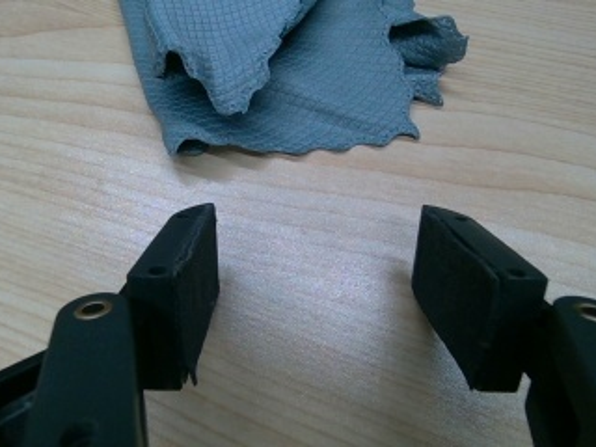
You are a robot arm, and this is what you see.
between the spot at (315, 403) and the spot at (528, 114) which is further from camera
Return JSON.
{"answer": "spot at (528, 114)"}
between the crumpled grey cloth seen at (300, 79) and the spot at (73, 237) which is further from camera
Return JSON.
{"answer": "crumpled grey cloth seen at (300, 79)"}
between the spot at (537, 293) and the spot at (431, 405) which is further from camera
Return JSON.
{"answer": "spot at (431, 405)"}
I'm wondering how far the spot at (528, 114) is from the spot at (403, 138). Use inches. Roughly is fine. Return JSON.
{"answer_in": 2}
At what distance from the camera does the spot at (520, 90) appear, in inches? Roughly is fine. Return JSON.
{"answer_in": 6}
